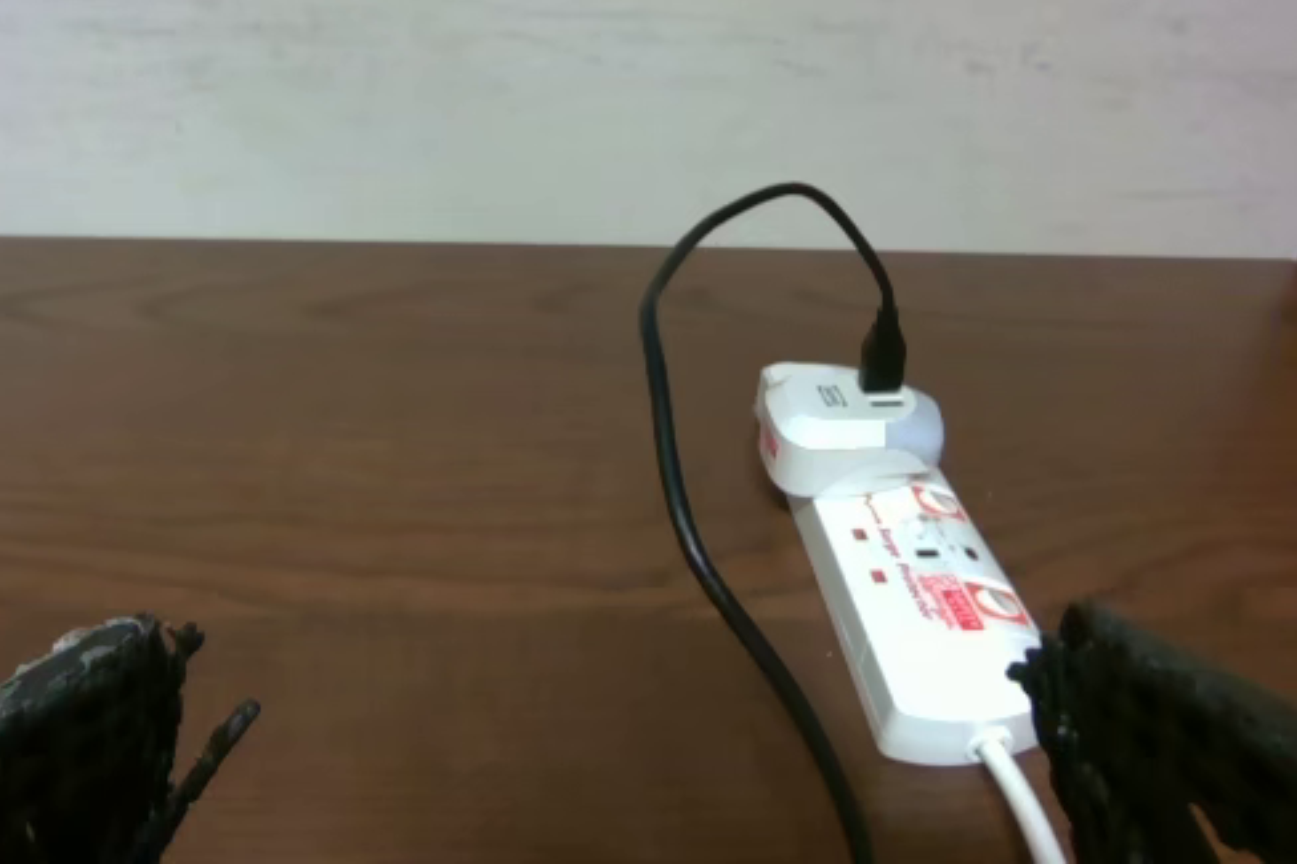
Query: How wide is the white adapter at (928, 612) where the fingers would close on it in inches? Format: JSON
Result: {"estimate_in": 2.4}
